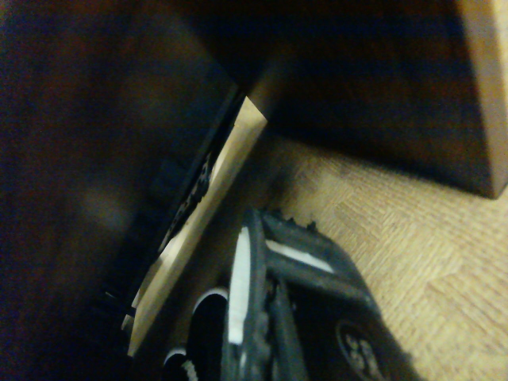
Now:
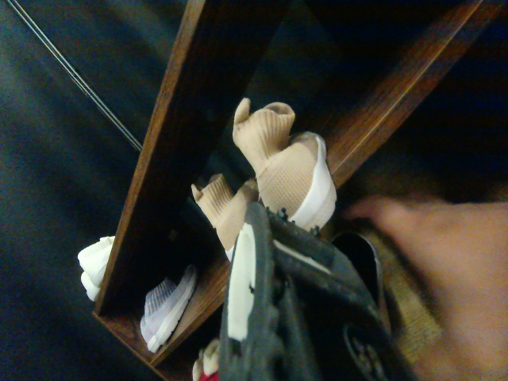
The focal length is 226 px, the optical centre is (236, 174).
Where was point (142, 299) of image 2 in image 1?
out of view
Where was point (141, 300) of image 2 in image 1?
out of view
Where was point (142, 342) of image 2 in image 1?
out of view
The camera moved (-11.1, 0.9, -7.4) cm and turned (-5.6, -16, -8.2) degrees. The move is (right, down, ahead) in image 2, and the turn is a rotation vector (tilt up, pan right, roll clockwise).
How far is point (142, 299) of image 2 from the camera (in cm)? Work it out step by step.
Match in image 1: out of view, so can't triangulate
Estimated depth ≈ 36.0 cm
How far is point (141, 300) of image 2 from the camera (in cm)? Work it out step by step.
Match in image 1: out of view, so can't triangulate
Estimated depth ≈ 36.0 cm
